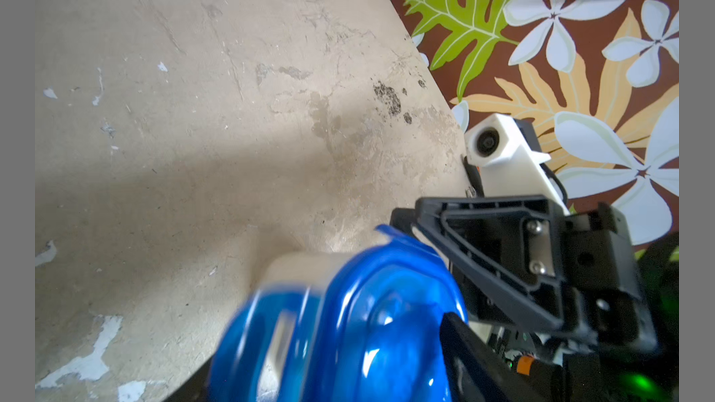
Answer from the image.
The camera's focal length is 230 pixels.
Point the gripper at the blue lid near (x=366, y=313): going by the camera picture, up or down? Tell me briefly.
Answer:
Up.
